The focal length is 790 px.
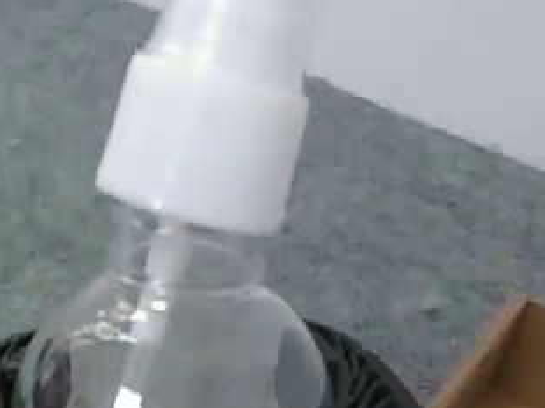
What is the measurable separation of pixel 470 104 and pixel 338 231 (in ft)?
0.461

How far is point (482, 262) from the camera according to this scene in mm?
482

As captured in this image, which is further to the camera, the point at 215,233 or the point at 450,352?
the point at 450,352

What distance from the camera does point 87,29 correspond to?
0.555m

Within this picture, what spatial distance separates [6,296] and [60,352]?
30.2 cm

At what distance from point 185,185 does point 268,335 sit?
2.7cm

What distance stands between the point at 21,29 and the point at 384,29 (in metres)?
0.252

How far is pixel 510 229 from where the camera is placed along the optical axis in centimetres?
50.2

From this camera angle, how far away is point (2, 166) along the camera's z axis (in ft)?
1.478

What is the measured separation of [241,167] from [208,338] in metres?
0.025

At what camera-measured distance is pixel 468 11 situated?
508mm

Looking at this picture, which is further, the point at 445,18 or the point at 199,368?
the point at 445,18

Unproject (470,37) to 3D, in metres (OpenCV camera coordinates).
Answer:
(0.126, -0.107, 0.519)

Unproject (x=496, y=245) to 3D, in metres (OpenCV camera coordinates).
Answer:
(0.134, 0.025, 0.492)

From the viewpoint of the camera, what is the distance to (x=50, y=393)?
106 millimetres

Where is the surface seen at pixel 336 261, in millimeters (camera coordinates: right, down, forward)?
(37, 33, 468)

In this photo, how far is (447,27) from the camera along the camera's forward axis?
0.521 m

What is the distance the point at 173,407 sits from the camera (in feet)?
0.352

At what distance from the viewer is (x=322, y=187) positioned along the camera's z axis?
0.506 metres

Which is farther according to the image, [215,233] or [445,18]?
[445,18]

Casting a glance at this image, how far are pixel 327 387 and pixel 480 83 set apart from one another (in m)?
0.449
